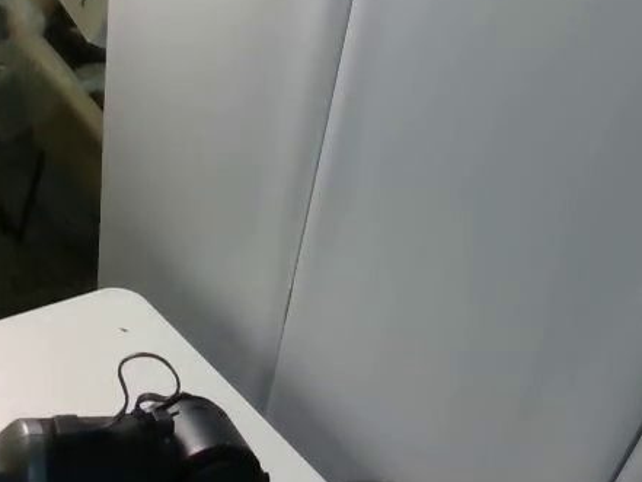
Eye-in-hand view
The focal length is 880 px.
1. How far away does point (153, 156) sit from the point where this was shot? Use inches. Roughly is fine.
~43 in.
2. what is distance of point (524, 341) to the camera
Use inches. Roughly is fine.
~28 in.
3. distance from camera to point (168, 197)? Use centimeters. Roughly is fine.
~109 cm.
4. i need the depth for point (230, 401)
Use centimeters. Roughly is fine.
~98 cm.
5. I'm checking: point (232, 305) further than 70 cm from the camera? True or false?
True.
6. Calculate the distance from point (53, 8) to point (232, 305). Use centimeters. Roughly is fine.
~128 cm.
